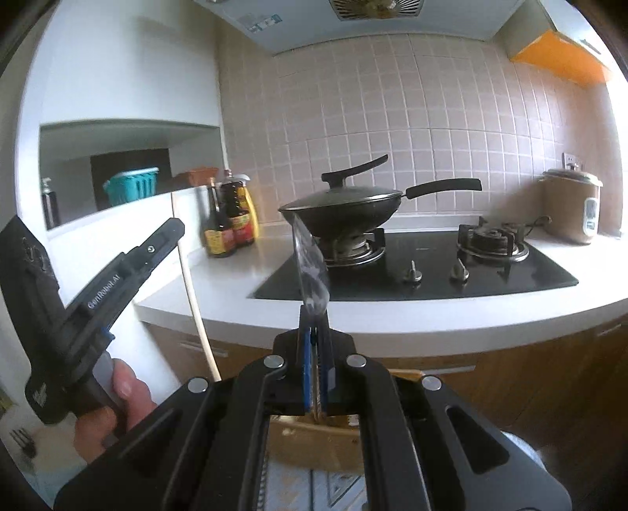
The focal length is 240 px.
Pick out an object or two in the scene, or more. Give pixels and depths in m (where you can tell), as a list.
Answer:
- wooden box (314, 436): 0.172 m
- white counter (236, 291): 0.515 m
- gas stove (432, 271): 0.461 m
- rice cooker (573, 204)
- teal basket (134, 189): 0.592 m
- clear plastic utensil (310, 260)

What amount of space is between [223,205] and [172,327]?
0.46 m

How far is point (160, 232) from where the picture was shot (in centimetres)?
14.6

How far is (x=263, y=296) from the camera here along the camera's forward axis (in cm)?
47.2

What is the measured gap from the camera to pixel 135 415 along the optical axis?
9.7cm

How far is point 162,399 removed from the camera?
1.706 ft

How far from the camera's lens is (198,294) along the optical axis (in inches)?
20.51

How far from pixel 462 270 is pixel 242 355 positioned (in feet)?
1.49

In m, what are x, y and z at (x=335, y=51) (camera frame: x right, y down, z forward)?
(0.083, -0.753, 0.651)

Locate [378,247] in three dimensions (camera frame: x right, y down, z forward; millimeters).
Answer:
(167, -22, 604)

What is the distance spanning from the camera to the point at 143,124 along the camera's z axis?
0.53 m

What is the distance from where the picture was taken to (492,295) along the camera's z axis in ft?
1.10

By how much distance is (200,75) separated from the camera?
0.68 metres

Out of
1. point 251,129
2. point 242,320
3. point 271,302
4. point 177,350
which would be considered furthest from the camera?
point 251,129

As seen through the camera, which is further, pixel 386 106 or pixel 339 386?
pixel 386 106

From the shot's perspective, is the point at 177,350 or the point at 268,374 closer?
the point at 268,374

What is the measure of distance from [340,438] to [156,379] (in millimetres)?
627

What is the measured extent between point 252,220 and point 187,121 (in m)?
0.46
